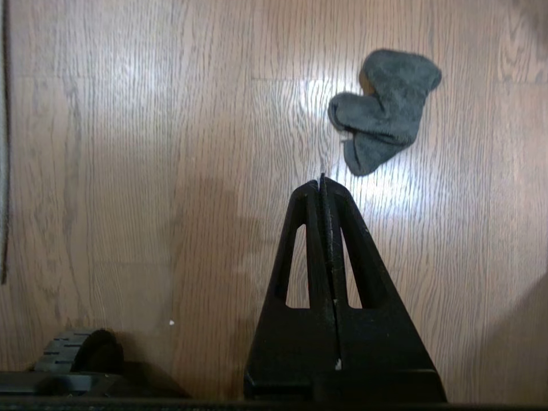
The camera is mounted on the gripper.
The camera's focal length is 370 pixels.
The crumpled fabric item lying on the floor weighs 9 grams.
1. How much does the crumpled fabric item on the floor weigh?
It weighs 9 grams.
2. Tell me the distance from the viewpoint to the spot at <402, 171>. Don't use digits.
fifty-seven centimetres
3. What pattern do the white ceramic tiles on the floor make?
The floor isn't white ceramic tile; it is brown with a wood-grain look.
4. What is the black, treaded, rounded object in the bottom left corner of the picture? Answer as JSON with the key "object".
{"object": "wheel"}
5. camera to the cloth seen at <383, 108> distance pls
Don't use digits.
fifty-two centimetres
6. what depth is the spot at <297, 169> at
Don't use digits.
fifty-eight centimetres
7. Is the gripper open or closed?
The gripper is closed, with its fingertips together.
